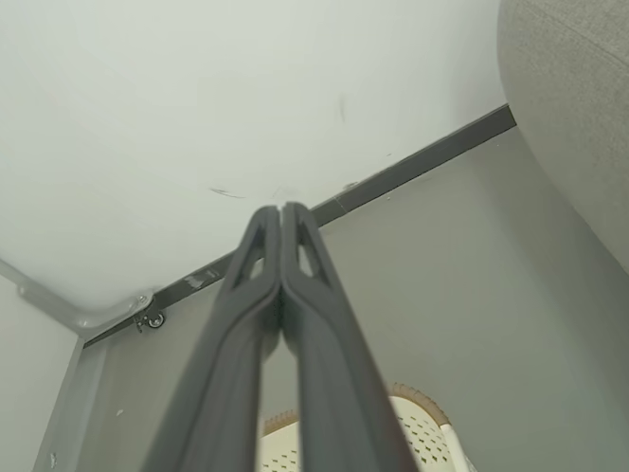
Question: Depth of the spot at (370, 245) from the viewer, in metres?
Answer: About 0.844 m

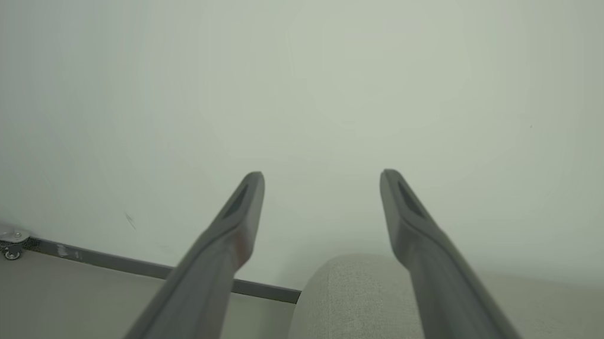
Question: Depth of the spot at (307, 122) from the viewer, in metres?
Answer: About 0.659 m

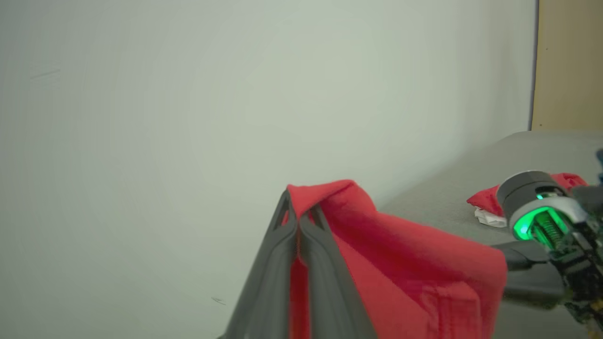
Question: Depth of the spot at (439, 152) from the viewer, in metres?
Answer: About 1.112 m

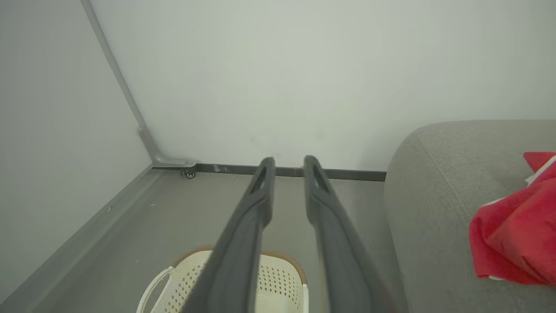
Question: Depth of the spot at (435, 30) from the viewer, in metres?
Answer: About 0.533 m

